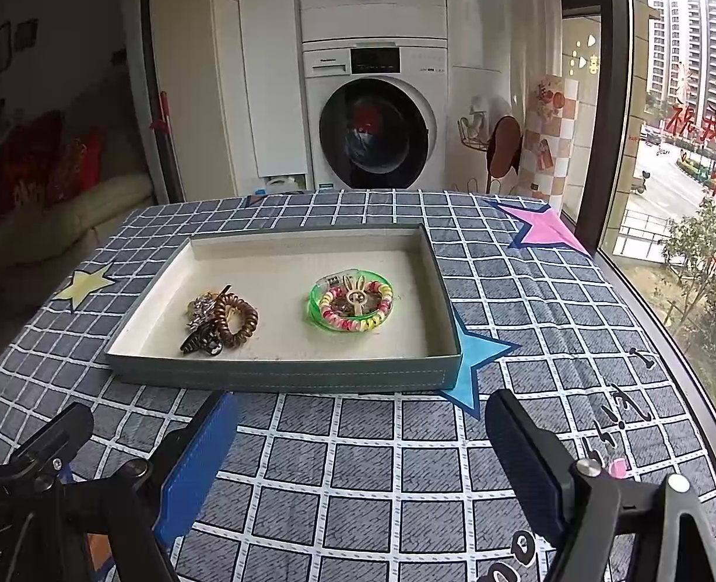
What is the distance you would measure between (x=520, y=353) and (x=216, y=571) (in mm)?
276

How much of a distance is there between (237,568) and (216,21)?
1.42 meters

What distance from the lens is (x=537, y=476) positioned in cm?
7.0

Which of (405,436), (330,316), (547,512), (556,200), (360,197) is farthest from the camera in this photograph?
(556,200)

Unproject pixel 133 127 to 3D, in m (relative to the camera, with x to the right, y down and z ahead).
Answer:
(-1.017, -0.748, 1.270)

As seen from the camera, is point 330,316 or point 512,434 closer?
point 512,434

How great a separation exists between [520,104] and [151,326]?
5.000 feet

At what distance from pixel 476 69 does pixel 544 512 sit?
1606mm

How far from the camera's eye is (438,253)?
416 mm

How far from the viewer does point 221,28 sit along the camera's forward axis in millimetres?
983

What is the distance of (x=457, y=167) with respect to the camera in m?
1.47

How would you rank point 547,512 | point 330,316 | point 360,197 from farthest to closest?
point 360,197, point 330,316, point 547,512

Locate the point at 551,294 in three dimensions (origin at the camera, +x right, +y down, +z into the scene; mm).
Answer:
(204, 2, 339)

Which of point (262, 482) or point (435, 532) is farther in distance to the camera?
point (262, 482)

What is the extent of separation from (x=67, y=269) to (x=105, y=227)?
0.23 meters

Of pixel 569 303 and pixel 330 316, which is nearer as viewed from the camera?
pixel 330 316

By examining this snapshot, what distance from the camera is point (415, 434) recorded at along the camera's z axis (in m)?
0.22

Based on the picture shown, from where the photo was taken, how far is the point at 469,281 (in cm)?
36.5

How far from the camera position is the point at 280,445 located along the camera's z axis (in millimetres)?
221

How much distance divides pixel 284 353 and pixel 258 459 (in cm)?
9.8

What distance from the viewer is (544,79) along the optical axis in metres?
0.83

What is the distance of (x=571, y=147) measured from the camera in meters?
0.94

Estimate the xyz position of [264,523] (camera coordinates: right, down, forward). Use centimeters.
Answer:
(-5.6, 13.8, 17.5)
